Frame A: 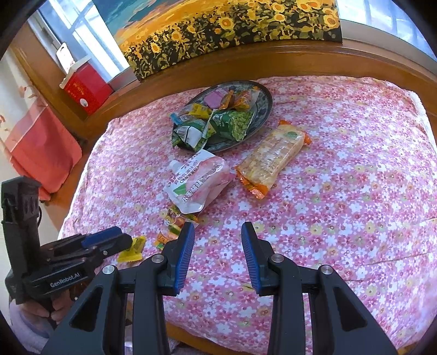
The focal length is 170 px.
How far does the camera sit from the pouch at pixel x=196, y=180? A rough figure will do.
~17cm
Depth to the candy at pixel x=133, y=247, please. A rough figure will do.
~17cm
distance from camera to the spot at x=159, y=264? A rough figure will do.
~7cm
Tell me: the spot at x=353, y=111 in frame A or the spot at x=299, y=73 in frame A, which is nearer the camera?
the spot at x=353, y=111 in frame A
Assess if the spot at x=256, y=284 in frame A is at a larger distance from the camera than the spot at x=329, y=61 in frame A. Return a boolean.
false
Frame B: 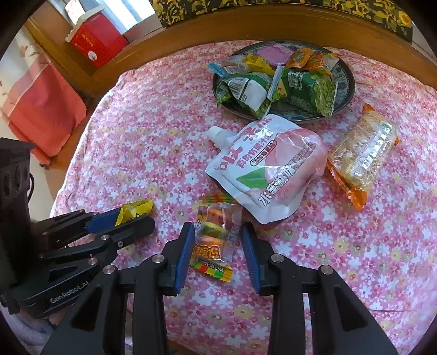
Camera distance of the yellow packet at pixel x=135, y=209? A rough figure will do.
~13cm
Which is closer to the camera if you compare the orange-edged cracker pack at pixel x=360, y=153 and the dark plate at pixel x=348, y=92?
the orange-edged cracker pack
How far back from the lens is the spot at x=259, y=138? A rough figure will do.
~11cm
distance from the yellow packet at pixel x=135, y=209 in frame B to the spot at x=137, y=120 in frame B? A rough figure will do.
~16cm
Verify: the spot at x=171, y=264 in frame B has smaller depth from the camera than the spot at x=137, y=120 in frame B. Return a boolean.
true
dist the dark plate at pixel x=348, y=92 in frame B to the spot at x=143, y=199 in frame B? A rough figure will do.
~24cm
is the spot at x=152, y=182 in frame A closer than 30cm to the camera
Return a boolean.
true
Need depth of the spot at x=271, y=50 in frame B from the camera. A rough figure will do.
~17cm
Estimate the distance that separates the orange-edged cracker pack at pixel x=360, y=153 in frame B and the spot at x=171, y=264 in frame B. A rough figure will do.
~15cm
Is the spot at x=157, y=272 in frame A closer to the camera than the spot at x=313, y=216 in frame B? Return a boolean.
true
